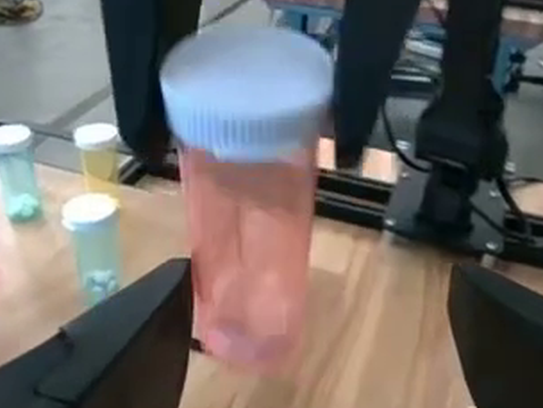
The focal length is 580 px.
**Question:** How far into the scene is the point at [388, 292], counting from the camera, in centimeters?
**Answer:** 57.0 centimeters or so.

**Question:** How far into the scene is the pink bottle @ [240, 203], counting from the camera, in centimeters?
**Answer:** 10.5 centimeters or so.

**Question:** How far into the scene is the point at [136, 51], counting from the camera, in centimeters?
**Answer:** 11.5 centimeters or so.

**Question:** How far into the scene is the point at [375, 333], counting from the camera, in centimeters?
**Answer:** 52.4 centimeters or so.

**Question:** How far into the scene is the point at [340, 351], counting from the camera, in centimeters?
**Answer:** 50.4 centimeters or so.

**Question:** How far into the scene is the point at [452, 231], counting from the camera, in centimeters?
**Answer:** 61.6 centimeters or so.

